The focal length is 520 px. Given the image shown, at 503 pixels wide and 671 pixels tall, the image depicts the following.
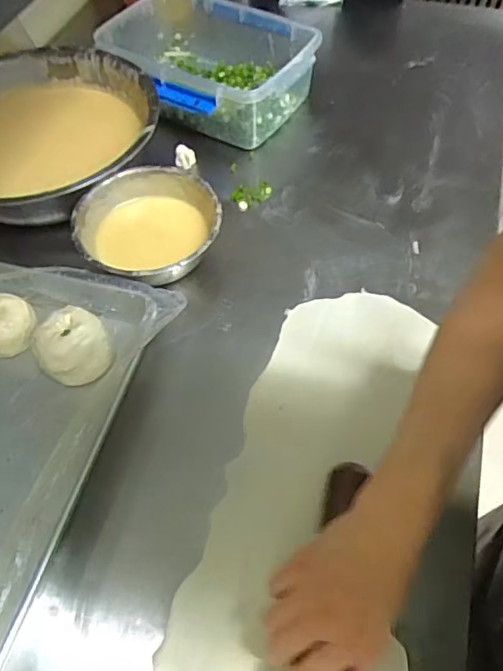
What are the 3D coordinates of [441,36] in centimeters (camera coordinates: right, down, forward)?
(36.2, -57.1, 98.5)

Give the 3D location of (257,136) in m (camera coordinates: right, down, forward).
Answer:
(0.008, -0.285, 0.738)

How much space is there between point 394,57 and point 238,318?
71.8 cm

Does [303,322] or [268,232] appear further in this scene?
[268,232]

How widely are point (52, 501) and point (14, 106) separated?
613 millimetres

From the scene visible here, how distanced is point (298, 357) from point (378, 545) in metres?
0.235

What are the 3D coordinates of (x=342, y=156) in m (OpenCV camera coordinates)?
(0.131, -0.258, 0.744)

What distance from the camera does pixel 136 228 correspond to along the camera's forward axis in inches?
24.47

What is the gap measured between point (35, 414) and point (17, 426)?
2.2cm

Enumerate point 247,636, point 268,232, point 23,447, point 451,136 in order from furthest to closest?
1. point 451,136
2. point 268,232
3. point 23,447
4. point 247,636

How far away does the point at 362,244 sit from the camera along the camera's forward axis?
65.6 cm

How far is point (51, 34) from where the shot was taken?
123.2 cm

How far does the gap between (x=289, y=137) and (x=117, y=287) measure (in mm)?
374

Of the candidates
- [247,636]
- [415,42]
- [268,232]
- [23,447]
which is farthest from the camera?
[415,42]

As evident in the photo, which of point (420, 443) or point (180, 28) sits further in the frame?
point (180, 28)

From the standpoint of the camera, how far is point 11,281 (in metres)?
0.586

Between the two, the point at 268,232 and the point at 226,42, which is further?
the point at 226,42

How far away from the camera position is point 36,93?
774 millimetres

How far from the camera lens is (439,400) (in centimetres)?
36.8

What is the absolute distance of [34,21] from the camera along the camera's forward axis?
3.906ft

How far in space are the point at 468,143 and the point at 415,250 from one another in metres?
0.251

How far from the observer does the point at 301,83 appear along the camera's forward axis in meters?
0.743

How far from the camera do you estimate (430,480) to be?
1.201 feet
